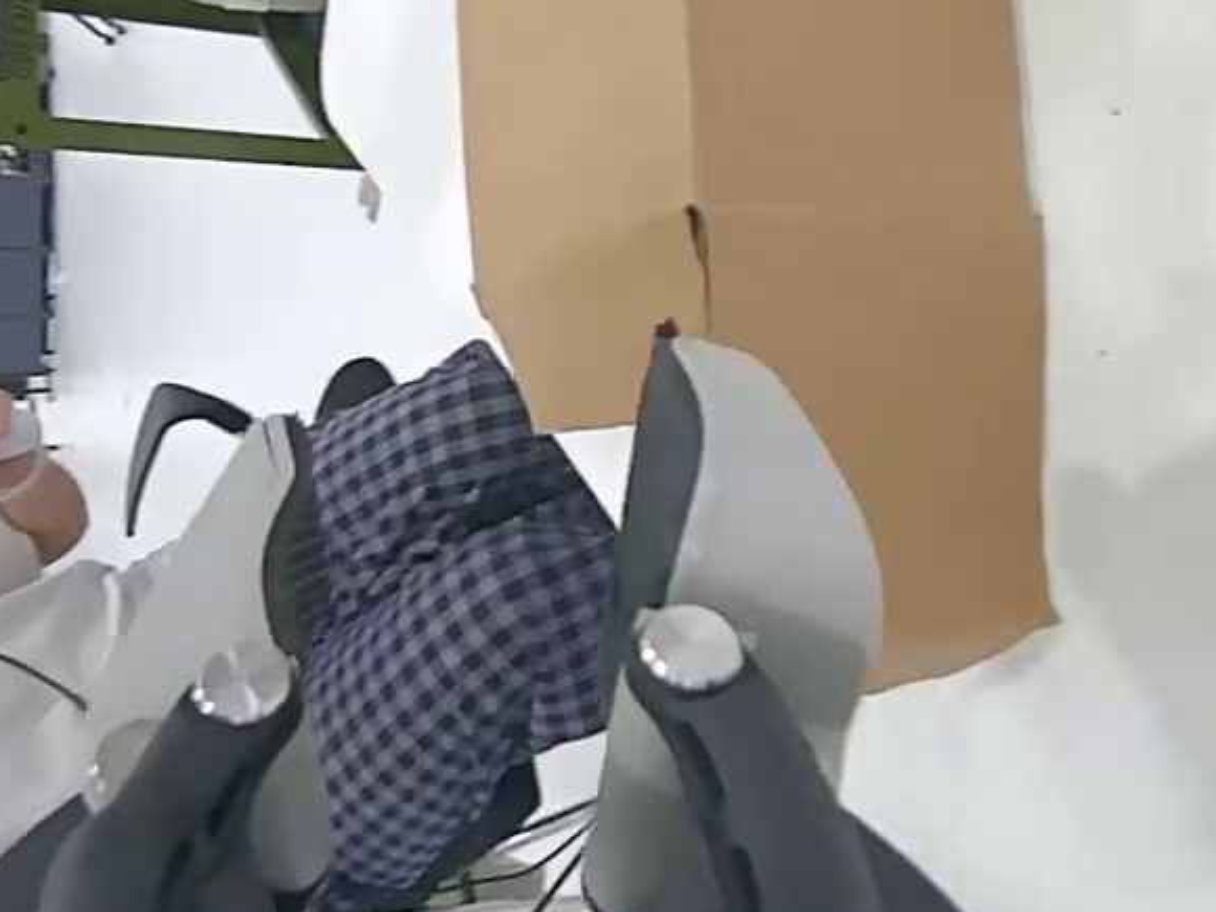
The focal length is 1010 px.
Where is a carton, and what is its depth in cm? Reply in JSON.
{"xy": [766, 74], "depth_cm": 16.5}
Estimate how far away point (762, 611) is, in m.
0.094
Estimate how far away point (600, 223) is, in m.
0.187
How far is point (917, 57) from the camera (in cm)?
17.9
